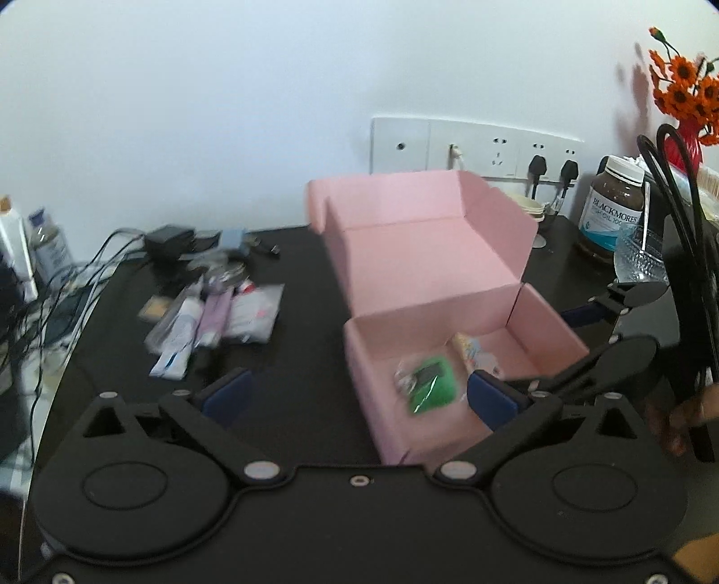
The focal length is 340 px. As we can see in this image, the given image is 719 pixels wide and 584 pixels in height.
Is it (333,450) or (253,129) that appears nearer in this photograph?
(333,450)

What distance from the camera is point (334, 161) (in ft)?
1.520

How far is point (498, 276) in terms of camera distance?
29.0 cm

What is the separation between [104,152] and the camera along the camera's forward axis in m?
0.366

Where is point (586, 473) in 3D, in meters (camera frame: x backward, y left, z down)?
(-0.049, -0.046, 0.037)

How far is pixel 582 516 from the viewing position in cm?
3.8

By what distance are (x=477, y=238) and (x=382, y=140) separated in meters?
0.220

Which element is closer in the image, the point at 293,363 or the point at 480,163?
the point at 293,363

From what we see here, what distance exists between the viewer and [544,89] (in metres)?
0.431

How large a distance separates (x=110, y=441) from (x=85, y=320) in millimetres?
404

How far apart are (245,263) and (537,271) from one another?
39.2 cm

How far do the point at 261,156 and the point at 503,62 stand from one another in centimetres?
40.3

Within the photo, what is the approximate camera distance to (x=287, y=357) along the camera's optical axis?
296 millimetres

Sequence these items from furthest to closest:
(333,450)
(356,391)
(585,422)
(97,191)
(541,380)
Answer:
(97,191), (356,391), (333,450), (541,380), (585,422)

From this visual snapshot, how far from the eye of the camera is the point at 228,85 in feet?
1.201

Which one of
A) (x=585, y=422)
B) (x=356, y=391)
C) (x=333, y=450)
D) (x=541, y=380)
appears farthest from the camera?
(x=356, y=391)

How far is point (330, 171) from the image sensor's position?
471 millimetres

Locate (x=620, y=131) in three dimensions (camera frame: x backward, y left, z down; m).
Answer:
(-0.487, -0.550, -0.338)

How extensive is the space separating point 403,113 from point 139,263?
44.1cm

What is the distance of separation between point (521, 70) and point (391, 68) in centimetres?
22.2

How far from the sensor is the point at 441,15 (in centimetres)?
34.7

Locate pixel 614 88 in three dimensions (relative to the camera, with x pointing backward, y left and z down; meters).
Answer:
(-0.428, -0.508, -0.406)
